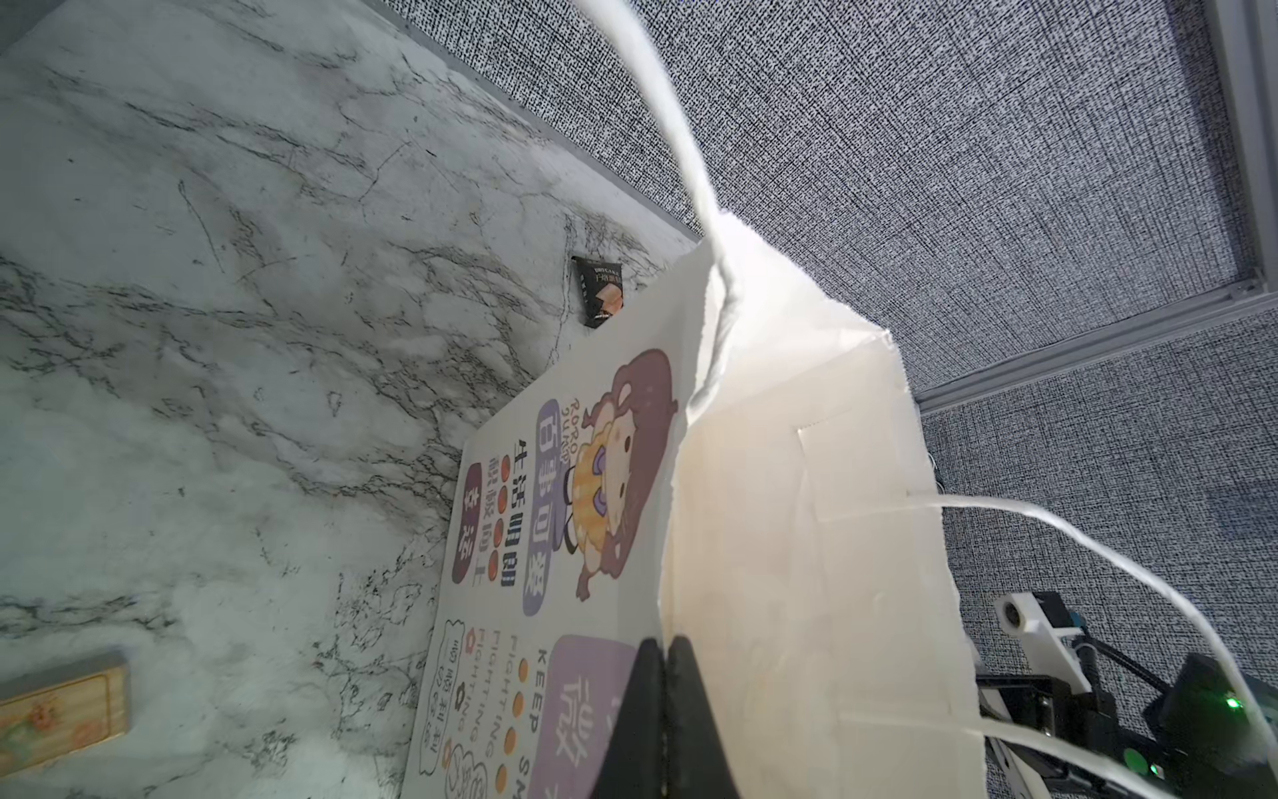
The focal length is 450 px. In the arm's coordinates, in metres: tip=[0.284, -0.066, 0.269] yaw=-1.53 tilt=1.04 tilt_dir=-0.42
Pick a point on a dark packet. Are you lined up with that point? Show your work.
Dark packet: pixel (596, 273)
Where the gripper would land if lowered straight down: (405, 638)
Error right in the image ≈ 0.114 m
Error up in the image ≈ 0.314 m
Image right, in the arm's axes = (cos(yaw), sin(yaw)) = (cos(-1.53), sin(-1.53)) = (0.041, -0.999)
Image up, in the arm's axes = (-sin(yaw), cos(yaw)) = (0.999, 0.041)
Move = error right × image right + error up × image up = 0.114 × (0.041, -0.999) + 0.314 × (0.999, 0.041) = (0.318, -0.101) m
Goal = tip + move = (0.284, -0.066) + (0.318, -0.101) = (0.602, -0.167) m
Distance to move = √(0.318² + (-0.101)²) = 0.334 m
Lined up (within 0.02 m)? 0.334 ≥ 0.02, so no
